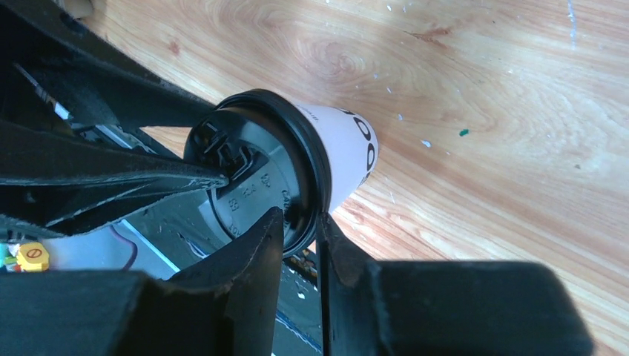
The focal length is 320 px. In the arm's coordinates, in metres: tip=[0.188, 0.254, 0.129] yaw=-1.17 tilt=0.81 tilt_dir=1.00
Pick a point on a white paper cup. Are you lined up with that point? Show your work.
White paper cup: pixel (345, 144)
Where the gripper would land if lowered straight down: (298, 214)
Offset right in the picture ~ 0.001 m
Offset up in the picture ~ 0.027 m
Picture right, in the arm's axes = (cos(yaw), sin(yaw)) = (cos(-1.17), sin(-1.17)) = (0.390, -0.921)
Picture up, in the arm's axes = (-sin(yaw), cos(yaw)) = (0.921, 0.390)
Move = offset right * picture right + offset up * picture up = 0.001 * (0.390, -0.921) + 0.027 * (0.921, 0.390) = (0.025, 0.010) m
Goal = tip + move = (0.188, 0.254) + (0.025, 0.010) = (0.213, 0.264) m
Distance to move = sqrt(0.025**2 + 0.010**2) = 0.027 m
Lined up (within 0.02 m)? 0.027 >= 0.02, so no
